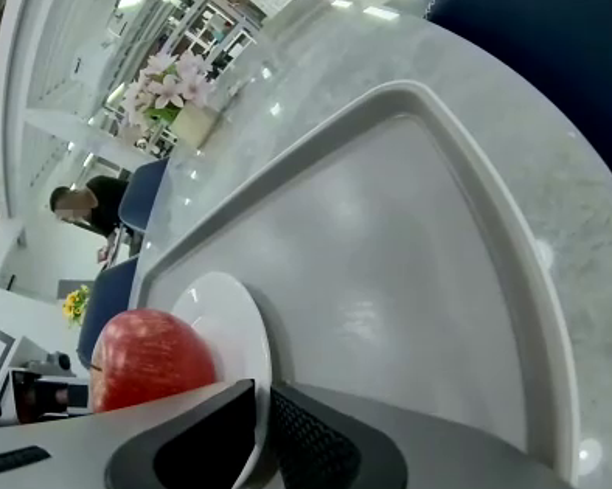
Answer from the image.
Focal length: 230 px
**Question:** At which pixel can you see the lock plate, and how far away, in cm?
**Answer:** I'd need a view that shows the lock plate, and this one doesn't.

